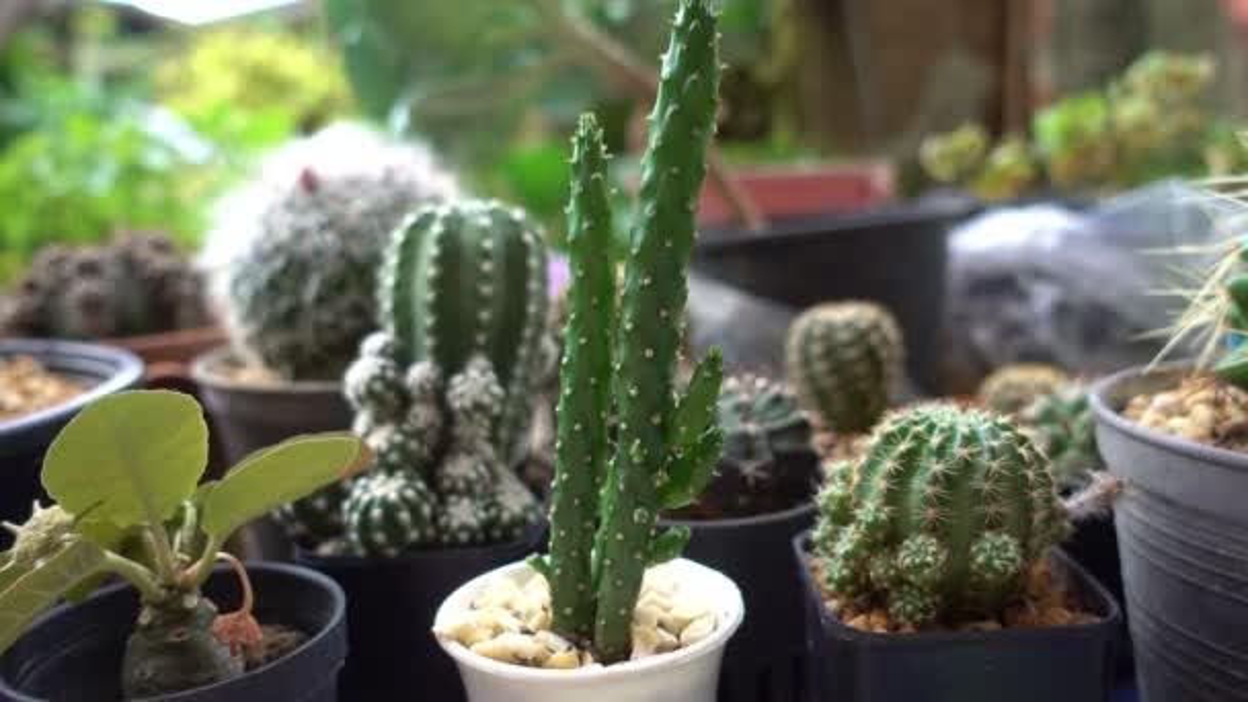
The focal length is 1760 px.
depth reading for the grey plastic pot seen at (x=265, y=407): 64.1 cm.
